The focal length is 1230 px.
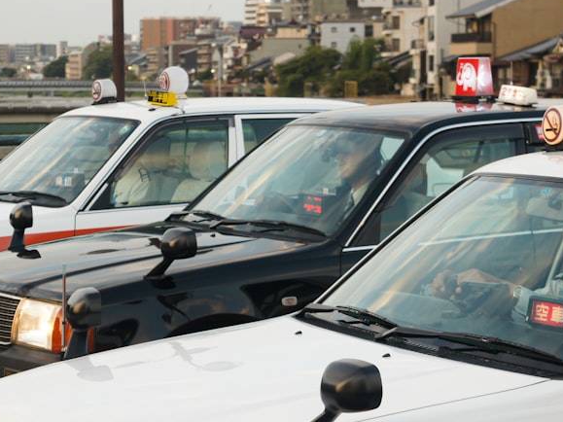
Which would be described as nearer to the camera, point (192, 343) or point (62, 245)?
point (192, 343)

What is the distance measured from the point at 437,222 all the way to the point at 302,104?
4.38 m

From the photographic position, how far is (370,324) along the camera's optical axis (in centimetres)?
385

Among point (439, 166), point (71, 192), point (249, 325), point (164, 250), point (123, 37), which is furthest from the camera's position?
point (123, 37)

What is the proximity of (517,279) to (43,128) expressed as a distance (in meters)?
5.52

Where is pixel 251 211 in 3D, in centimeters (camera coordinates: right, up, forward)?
(-15, 0, 618)

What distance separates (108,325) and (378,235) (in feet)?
4.67

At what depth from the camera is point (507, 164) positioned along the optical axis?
4339mm

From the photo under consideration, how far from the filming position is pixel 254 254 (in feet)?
18.3

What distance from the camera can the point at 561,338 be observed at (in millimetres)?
3436

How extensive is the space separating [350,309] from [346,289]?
0.76ft

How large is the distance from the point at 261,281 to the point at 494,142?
5.16 ft

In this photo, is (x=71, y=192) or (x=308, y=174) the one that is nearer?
(x=308, y=174)

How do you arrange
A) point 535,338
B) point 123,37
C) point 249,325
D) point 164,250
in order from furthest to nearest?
point 123,37 > point 164,250 > point 249,325 > point 535,338

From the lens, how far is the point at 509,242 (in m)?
3.93

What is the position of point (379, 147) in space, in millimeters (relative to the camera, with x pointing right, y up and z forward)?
(482, 312, 6079)

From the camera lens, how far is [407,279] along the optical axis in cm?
405

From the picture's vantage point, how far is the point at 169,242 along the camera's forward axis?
5.13 metres

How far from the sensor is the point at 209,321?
17.6ft

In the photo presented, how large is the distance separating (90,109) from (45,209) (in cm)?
131

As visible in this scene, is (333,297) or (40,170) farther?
(40,170)

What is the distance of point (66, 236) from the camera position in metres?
7.40

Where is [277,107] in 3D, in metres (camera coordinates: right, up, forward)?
(-0.03, 0.70, 8.38)
